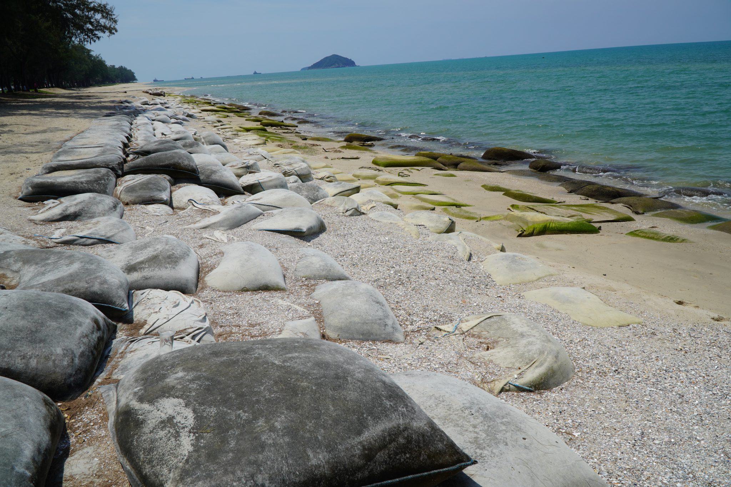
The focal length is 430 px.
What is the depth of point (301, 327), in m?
2.910
